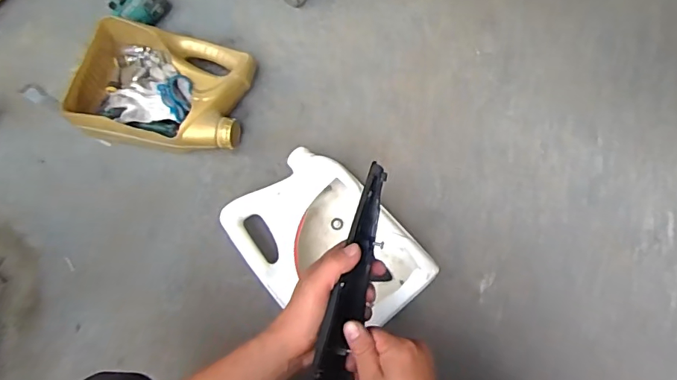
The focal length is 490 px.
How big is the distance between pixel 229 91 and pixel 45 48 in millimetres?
534

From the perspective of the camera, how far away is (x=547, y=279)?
774mm

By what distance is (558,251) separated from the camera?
0.788 m

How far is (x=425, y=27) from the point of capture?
3.070 feet

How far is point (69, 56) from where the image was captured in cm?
112.3

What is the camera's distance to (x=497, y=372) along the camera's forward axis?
0.726 metres

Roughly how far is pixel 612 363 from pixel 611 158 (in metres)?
0.340

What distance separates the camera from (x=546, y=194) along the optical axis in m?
0.822

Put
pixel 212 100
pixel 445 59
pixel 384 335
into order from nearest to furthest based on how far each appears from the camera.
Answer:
pixel 384 335 → pixel 212 100 → pixel 445 59

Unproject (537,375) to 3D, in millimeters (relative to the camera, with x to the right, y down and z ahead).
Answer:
(296, 276, 726)

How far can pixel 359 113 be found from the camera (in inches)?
34.80

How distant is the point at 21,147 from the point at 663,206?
3.717 ft

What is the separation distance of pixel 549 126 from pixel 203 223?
2.067 feet

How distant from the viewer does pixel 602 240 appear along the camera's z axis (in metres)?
0.795

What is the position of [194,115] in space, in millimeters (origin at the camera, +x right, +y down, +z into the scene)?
(-242, -126, 816)

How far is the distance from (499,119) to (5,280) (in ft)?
2.960

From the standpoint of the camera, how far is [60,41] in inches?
43.36

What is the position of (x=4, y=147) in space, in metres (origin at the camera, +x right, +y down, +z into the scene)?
(-0.609, -0.078, 0.886)

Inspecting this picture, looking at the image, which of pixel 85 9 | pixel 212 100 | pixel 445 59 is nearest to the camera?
pixel 212 100

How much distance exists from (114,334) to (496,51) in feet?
2.750

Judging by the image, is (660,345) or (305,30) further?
(305,30)

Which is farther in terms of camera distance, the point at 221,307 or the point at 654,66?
the point at 654,66

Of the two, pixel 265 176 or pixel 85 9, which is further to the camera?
pixel 85 9
